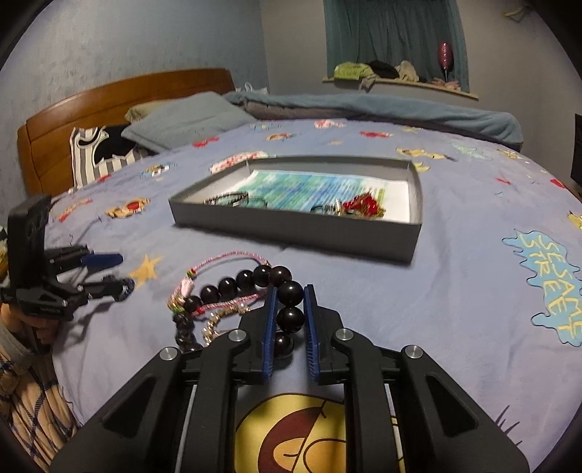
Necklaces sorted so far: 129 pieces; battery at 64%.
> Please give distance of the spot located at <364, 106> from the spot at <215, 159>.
Around 860 mm.
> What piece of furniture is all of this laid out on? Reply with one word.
Bed
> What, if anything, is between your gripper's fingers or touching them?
A dark beaded necklace
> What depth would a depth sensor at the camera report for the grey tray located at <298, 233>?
193 mm, roughly.
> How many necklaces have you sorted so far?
129 pieces
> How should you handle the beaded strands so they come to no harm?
Lift them slowly with a gentle grip, so the strands don't snag or snap.
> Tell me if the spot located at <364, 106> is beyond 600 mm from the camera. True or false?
True
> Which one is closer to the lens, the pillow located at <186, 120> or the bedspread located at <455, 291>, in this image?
I'd say the bedspread.
